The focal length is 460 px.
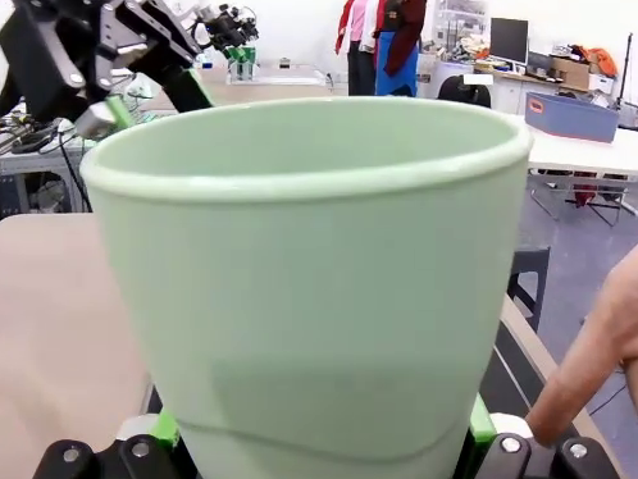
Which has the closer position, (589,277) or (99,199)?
(99,199)

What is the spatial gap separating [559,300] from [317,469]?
2.212m

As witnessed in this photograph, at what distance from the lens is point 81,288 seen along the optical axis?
39.4cm

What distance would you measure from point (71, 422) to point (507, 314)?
0.357 meters

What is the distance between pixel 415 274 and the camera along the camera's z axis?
0.060 meters

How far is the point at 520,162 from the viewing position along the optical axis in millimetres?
64

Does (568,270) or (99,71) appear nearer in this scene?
(99,71)

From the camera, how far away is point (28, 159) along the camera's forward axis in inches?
50.85

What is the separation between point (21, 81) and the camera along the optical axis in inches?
6.74

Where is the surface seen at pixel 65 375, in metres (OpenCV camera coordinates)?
(-0.184, 0.099, 0.292)

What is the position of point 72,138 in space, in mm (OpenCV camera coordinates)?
(-789, -319, 1313)

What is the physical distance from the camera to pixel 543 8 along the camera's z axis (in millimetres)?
3633

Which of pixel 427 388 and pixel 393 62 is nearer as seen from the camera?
pixel 427 388

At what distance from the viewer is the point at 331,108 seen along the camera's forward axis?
12.2cm

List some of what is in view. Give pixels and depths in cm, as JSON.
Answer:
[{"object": "tumbler", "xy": [308, 305], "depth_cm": 6.0}]

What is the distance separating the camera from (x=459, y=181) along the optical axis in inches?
2.23

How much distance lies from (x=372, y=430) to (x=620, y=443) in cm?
160.4

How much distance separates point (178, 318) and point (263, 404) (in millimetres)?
19
